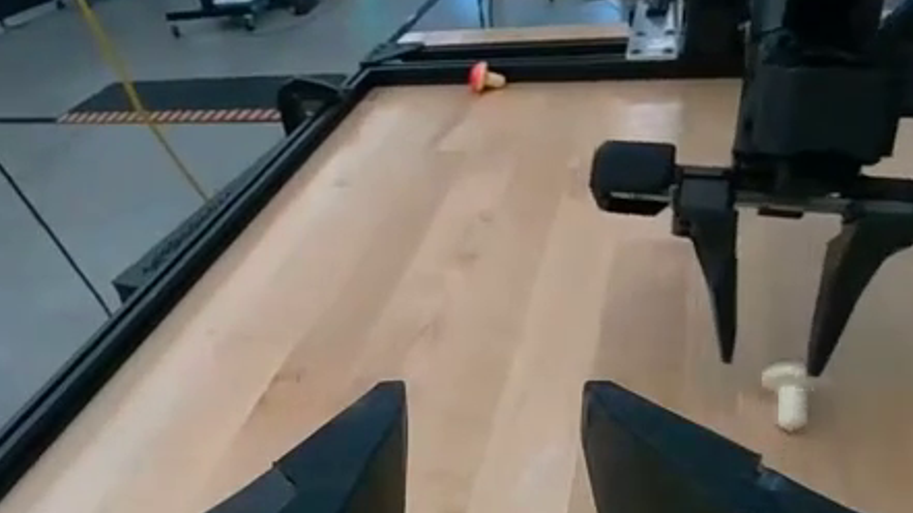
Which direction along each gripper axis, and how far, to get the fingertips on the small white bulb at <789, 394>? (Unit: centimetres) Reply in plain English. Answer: The fingertips will meet the small white bulb at <789, 394> after a gripper-frame move of 16.8 cm to the right, 10.2 cm down and 20.7 cm forward.
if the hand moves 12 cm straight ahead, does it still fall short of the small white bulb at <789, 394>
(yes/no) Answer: yes
